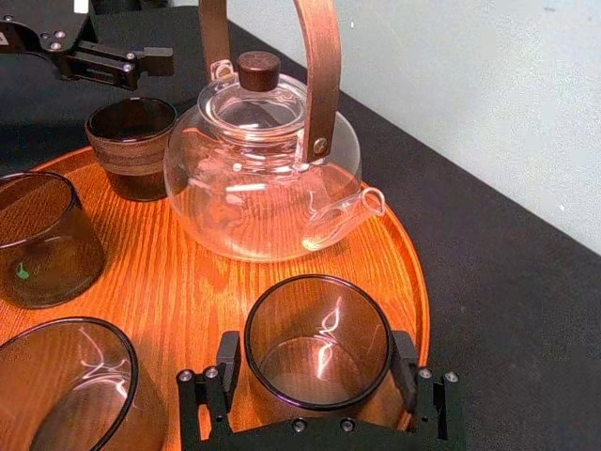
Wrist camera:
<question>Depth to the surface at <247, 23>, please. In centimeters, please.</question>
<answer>About 62.3 centimeters from the camera.</answer>
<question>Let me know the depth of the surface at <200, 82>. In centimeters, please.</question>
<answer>Its depth is about 48.2 centimeters.</answer>
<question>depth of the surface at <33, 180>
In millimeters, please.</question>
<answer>The camera is 240 millimeters from the surface at <33, 180>.</answer>
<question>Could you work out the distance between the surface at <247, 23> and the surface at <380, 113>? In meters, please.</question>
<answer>Roughly 0.334 meters in a straight line.</answer>
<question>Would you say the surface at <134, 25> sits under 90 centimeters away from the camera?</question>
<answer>Yes</answer>
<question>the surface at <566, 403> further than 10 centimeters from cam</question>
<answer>Yes</answer>
